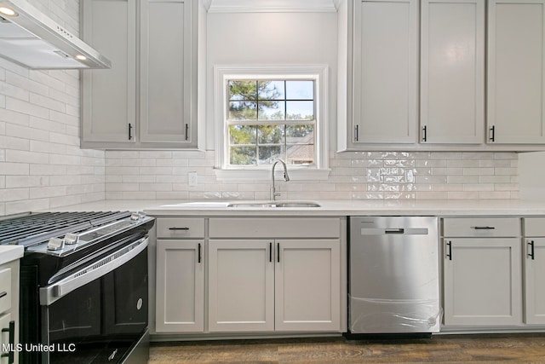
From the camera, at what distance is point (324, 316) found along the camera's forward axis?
2.08 metres

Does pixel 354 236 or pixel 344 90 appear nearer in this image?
pixel 354 236

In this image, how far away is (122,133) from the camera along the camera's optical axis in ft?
7.75

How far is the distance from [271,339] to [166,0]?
2525 mm

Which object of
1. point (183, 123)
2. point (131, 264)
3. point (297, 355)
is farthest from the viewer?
point (183, 123)

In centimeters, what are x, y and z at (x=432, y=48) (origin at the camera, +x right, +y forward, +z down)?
(119, 239, -100)

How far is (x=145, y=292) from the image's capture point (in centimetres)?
184

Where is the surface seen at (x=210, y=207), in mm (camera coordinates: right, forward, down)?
(-405, 2105, 168)

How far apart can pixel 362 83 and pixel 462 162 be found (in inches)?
46.4

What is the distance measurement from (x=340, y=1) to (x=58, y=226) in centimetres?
249

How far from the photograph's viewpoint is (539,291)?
2.10 metres

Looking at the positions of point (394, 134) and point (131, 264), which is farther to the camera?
point (394, 134)

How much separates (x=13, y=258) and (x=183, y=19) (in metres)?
1.98

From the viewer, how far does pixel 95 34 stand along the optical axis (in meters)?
2.35

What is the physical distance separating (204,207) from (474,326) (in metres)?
1.95

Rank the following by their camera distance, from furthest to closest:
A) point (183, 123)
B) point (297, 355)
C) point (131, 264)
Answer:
point (183, 123)
point (297, 355)
point (131, 264)

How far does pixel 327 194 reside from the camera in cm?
275

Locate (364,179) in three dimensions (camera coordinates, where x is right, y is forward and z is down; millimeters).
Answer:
(786, 2758, -22)

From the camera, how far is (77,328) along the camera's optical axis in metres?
1.24

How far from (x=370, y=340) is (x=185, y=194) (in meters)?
1.79

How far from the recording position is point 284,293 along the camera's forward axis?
6.80 ft

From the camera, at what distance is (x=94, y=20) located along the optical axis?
235 cm
